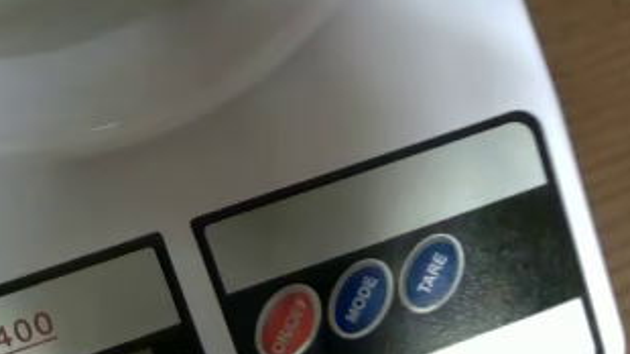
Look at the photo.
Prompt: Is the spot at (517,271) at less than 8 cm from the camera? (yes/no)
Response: No

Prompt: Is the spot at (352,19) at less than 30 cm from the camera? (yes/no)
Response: Yes

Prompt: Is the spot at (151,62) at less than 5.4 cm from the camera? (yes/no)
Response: No

